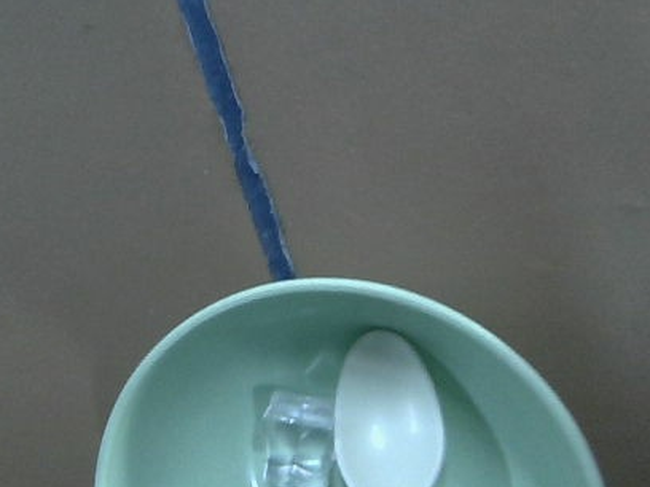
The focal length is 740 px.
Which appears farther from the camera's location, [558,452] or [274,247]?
[274,247]

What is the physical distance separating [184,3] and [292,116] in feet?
0.174

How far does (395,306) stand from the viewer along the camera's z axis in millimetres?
195

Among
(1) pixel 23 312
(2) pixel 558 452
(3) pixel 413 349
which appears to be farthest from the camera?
(1) pixel 23 312

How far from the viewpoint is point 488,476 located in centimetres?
22.8

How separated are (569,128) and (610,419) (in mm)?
90

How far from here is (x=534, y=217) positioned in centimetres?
22.9

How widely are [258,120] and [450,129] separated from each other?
6.2 cm

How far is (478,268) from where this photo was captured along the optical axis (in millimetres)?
235

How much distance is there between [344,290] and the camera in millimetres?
190

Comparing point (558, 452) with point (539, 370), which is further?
point (539, 370)

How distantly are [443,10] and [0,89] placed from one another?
15.8 cm

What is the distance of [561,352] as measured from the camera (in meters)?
0.234

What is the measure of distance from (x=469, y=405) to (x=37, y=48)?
0.189 m

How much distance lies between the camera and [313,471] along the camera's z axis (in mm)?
240

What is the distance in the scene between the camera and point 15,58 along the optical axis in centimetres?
25.5

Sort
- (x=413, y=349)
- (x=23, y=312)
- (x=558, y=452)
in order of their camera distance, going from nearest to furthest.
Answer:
(x=558, y=452) < (x=413, y=349) < (x=23, y=312)

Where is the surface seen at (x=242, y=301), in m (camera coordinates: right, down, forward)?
(-0.022, 0.015, 0.196)

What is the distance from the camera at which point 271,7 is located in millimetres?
235

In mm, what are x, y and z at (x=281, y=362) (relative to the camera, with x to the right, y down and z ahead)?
(-14, 37, 234)

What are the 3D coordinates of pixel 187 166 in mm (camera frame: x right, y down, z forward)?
(-47, -26, 248)

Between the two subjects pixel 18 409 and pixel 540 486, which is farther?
pixel 18 409

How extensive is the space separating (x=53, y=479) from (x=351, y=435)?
12.4 cm
